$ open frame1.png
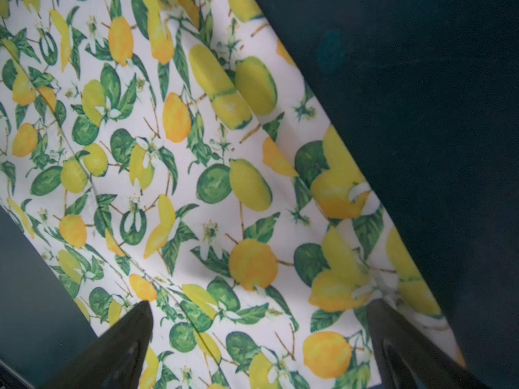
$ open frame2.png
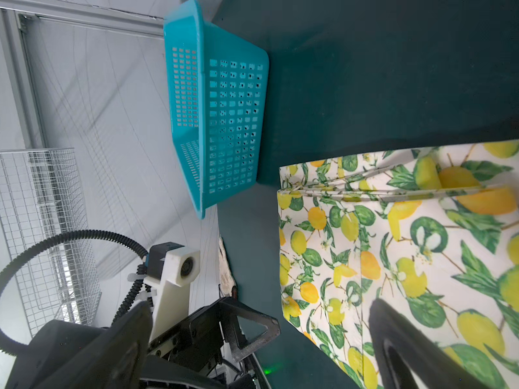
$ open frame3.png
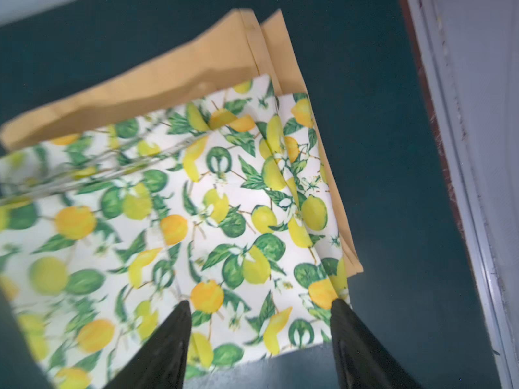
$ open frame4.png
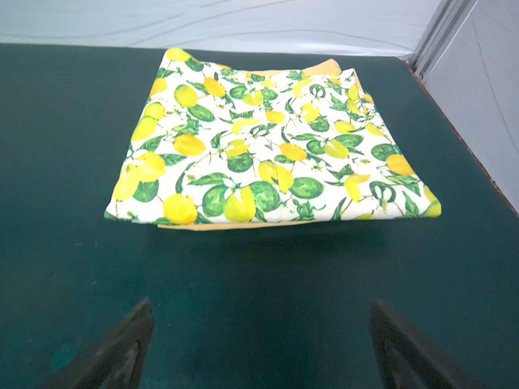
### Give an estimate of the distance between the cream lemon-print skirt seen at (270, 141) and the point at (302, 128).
4.0cm

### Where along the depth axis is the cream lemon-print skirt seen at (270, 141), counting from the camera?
19.5cm

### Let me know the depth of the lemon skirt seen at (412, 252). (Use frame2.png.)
14.2cm

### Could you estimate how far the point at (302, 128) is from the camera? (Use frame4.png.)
21.1cm

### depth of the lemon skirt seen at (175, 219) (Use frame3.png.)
16.1cm

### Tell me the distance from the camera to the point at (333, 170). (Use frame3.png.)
20.7cm

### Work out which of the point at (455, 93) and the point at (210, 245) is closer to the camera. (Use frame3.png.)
the point at (210, 245)

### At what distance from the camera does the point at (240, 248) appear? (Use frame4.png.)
19.1cm

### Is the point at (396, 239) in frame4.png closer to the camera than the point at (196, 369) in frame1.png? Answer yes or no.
no

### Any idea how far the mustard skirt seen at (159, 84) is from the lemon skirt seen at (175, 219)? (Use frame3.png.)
10.1cm

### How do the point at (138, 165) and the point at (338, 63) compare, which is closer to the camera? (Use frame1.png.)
the point at (338, 63)

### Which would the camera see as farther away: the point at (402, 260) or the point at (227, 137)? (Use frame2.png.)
the point at (227, 137)

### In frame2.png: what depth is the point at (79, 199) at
54.6cm

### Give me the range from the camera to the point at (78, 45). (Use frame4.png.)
34.3cm

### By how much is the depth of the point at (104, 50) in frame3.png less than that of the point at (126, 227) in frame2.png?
41.5cm

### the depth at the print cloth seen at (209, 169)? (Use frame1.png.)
10.5cm

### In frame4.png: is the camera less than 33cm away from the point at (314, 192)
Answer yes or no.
yes

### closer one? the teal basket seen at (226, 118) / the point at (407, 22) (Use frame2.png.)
the point at (407, 22)

